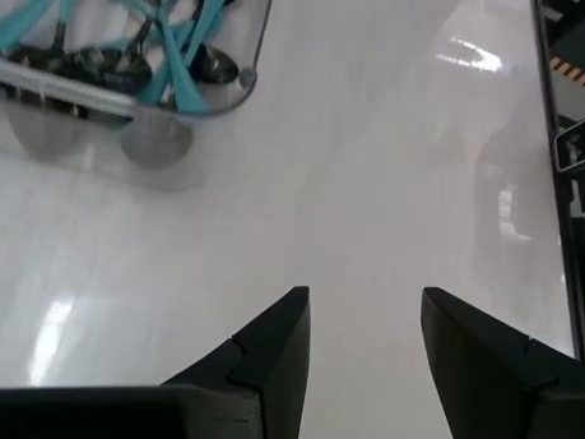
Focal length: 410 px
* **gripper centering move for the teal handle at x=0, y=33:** Left 20.6 centimeters and up 8.4 centimeters
